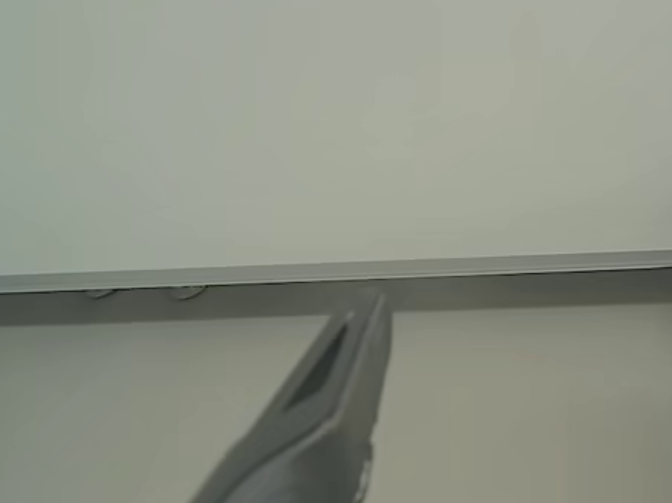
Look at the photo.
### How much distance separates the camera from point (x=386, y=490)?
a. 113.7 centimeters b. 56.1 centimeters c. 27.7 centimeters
b.

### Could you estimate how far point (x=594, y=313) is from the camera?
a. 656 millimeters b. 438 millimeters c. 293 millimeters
a.

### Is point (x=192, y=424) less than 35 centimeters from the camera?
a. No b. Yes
a.

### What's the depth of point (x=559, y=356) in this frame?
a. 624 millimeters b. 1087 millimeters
a.

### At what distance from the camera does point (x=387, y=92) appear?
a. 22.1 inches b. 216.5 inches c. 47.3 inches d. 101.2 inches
a.

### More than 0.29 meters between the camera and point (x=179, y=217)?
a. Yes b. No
a.

